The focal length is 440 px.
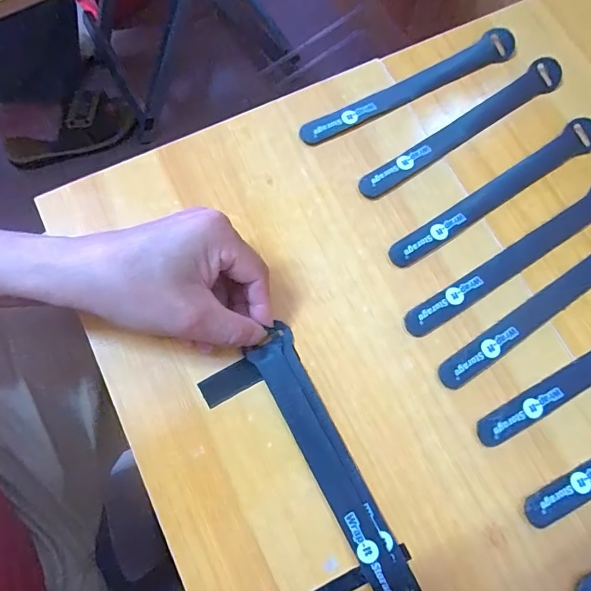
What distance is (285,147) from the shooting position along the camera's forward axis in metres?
0.343

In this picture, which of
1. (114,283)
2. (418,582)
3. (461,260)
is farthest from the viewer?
(461,260)

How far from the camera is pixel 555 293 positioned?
1.046ft

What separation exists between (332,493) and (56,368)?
24.3 centimetres

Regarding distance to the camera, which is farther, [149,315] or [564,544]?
[564,544]

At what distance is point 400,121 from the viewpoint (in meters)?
0.354

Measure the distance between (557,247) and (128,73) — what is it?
1.030 meters

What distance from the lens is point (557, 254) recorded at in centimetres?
32.7

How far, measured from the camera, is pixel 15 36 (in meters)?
0.853

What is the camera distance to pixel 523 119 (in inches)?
13.95

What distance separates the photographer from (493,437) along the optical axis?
0.291 m

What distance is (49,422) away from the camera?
1.231 feet

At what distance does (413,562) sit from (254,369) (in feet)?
0.517

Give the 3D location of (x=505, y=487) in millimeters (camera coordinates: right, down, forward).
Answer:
(138, 126, 286)

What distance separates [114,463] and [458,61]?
1.557 feet

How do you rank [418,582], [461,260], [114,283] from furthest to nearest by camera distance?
[461,260] → [418,582] → [114,283]

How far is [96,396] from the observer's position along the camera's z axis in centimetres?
39.0

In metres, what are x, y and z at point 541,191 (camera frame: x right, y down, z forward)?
(0.192, -0.081, 0.340)

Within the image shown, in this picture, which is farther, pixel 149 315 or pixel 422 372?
pixel 422 372

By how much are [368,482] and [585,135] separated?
31.6 centimetres

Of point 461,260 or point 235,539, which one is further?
point 461,260

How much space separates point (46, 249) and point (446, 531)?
0.297 metres

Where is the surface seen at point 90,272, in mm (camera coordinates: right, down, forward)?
(-113, -13, 239)
